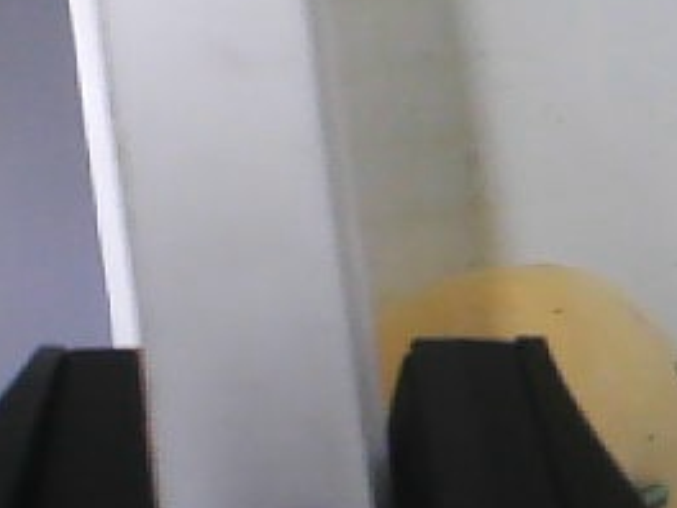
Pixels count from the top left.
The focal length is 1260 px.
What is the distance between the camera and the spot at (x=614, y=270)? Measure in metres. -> Depth: 0.327 metres.
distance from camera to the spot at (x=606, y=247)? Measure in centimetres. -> I'd estimate 32.7 centimetres.
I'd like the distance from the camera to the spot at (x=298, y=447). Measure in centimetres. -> 8.3 centimetres.
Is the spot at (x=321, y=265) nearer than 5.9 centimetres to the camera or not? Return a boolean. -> false
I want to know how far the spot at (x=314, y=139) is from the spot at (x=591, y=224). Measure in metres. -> Just about 0.250 metres.
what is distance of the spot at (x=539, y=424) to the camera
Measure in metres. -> About 0.096 metres from the camera.
